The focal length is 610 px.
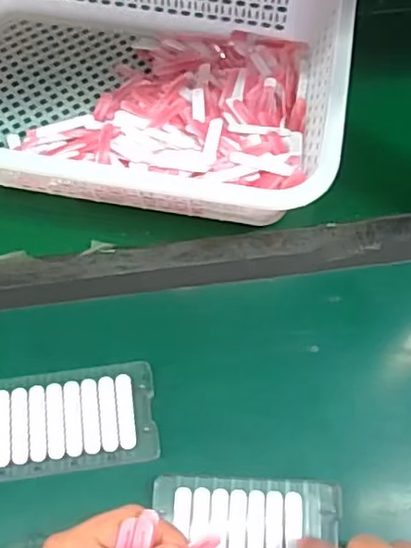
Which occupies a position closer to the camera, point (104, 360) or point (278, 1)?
point (104, 360)

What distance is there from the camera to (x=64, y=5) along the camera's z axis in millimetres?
610

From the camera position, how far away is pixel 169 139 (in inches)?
20.42

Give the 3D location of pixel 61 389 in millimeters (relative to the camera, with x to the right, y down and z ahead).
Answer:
(-100, 81, 424)

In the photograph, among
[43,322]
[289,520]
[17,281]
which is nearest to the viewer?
[289,520]

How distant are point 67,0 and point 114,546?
1.649 feet

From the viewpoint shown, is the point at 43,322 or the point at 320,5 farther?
the point at 320,5

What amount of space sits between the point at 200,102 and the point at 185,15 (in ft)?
0.372

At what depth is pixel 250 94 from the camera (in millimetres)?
534

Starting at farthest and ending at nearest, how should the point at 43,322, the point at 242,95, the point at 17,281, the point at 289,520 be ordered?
the point at 242,95, the point at 17,281, the point at 43,322, the point at 289,520

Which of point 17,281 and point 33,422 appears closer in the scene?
point 33,422

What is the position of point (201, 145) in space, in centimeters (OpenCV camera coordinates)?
(-0.3, -10.4, 50.6)

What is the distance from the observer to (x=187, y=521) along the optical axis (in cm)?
38.5

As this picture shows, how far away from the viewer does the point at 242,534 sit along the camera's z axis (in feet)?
1.249

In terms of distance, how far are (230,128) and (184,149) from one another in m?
0.042

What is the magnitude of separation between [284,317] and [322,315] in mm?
29

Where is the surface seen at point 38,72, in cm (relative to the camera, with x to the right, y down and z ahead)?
(-15.4, -18.5, 58.2)

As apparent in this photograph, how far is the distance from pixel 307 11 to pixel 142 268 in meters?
0.285

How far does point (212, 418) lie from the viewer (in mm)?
438

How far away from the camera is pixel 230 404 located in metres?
0.441

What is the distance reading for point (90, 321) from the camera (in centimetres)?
43.6

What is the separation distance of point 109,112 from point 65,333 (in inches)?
8.69

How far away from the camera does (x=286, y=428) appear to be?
1.434 feet
